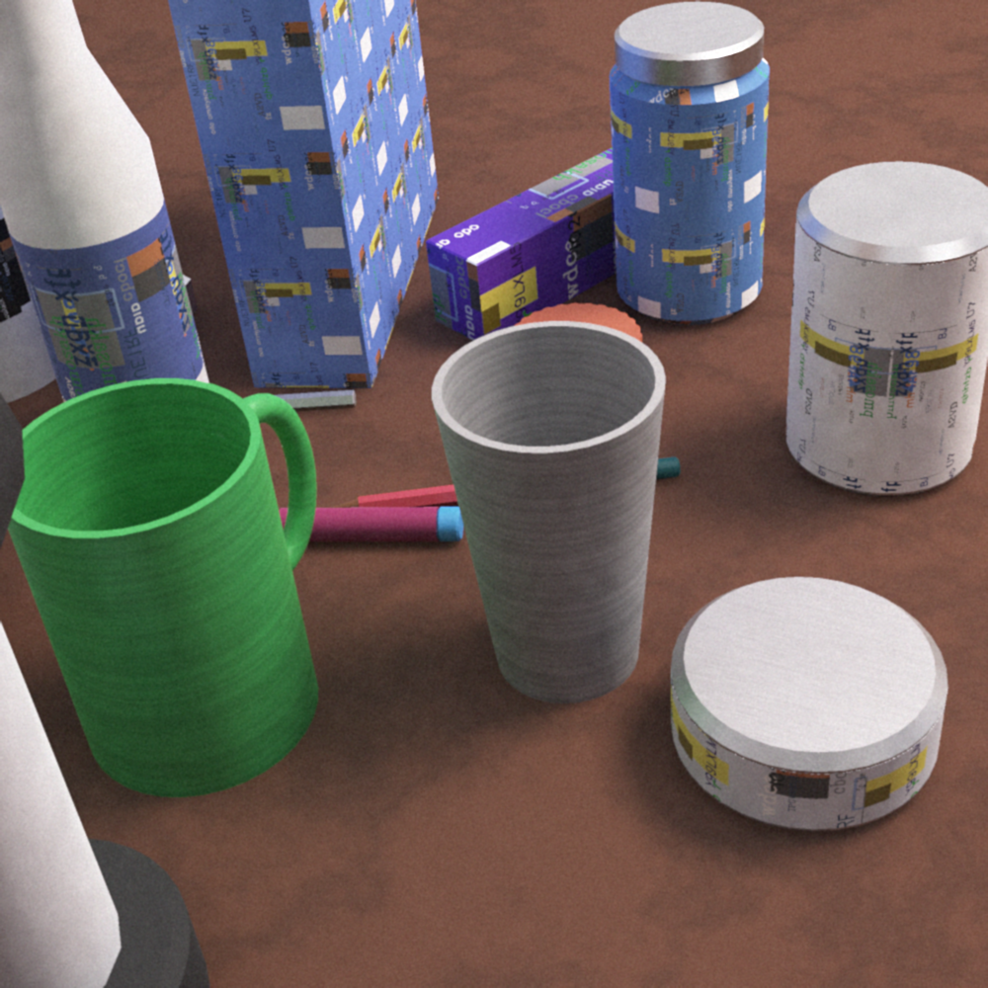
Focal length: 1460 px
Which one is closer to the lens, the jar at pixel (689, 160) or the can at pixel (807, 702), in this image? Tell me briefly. The can, by the look of it.
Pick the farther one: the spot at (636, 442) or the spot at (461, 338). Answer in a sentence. The spot at (461, 338) is more distant.
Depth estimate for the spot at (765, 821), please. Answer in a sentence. The camera is 445 mm from the spot at (765, 821).
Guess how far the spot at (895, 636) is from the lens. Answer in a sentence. That's 461 mm.
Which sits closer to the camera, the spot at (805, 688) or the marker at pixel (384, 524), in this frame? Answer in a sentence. The nearer one is the spot at (805, 688).
